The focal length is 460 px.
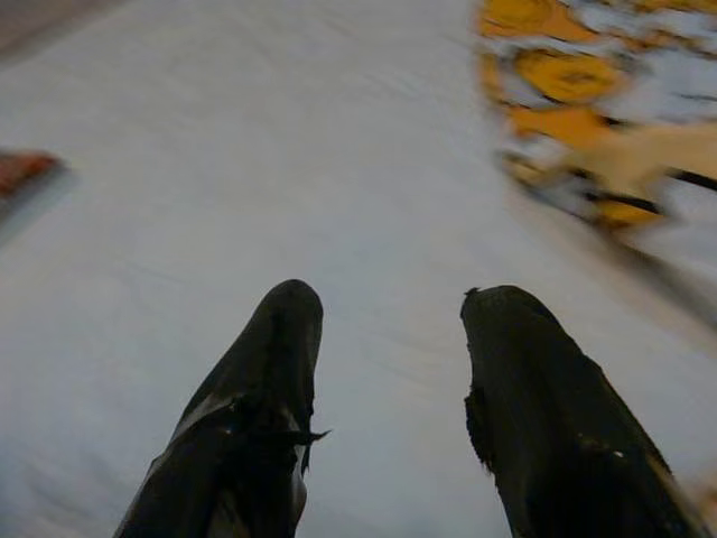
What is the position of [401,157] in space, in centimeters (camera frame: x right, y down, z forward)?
(4.3, -10.1, 42.7)

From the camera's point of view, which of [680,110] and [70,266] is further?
[680,110]

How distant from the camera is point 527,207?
0.36 meters

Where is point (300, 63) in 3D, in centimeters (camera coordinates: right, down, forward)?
(-7.2, -26.4, 59.4)

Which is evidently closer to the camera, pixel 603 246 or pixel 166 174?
pixel 603 246

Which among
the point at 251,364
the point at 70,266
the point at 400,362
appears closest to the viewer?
the point at 251,364

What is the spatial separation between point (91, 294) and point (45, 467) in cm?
11.8

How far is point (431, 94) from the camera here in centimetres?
51.0

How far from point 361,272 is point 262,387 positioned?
10.31 inches

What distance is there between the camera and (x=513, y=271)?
1.039 feet

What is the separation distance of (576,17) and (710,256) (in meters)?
0.47

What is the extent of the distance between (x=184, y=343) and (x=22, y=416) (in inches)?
3.85

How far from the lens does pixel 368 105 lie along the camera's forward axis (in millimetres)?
502

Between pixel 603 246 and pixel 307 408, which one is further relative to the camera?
pixel 603 246

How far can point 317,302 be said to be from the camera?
0.344 feet

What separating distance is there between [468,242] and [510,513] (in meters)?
0.28

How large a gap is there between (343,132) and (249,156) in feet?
0.32

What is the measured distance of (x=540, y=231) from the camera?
13.38 inches

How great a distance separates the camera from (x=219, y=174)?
0.42m

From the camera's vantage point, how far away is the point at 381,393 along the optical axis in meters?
0.26

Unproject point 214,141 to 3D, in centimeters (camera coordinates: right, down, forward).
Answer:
(-14.5, -12.6, 46.5)

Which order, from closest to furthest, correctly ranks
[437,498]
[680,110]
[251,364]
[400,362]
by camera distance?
[251,364]
[437,498]
[400,362]
[680,110]

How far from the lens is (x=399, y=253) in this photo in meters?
0.34
